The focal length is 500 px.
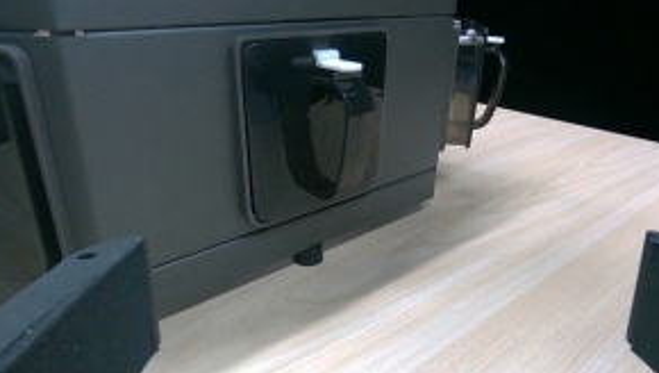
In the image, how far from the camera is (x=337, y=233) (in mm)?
272

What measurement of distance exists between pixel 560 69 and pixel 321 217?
0.866 m

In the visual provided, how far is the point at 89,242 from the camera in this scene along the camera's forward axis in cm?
18.1

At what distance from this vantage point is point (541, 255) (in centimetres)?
26.9

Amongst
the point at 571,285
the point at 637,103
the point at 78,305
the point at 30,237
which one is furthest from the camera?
the point at 637,103

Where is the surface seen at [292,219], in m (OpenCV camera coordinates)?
(-0.018, 0.017, 0.247)

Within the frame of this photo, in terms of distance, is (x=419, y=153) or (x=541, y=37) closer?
(x=419, y=153)

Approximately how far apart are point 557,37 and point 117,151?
3.166ft

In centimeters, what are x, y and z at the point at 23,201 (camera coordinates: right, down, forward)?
(-10.2, 0.5, 17.0)

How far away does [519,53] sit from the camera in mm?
1007

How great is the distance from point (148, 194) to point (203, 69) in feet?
0.169

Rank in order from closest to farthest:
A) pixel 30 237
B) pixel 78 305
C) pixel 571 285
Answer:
pixel 78 305, pixel 30 237, pixel 571 285

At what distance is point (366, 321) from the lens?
215 millimetres

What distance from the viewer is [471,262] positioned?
0.262m

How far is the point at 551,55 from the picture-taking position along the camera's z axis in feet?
3.155

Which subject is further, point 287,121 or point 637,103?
point 637,103

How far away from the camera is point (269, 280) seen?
0.807ft

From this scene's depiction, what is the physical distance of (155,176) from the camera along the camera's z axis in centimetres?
19.0

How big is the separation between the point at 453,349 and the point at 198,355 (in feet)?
0.337

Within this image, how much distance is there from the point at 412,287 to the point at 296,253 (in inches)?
2.44

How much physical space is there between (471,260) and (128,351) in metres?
0.215

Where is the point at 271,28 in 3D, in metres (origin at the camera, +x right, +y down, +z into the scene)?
(-0.023, -0.063, 0.203)

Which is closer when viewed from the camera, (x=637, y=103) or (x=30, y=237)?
(x=30, y=237)
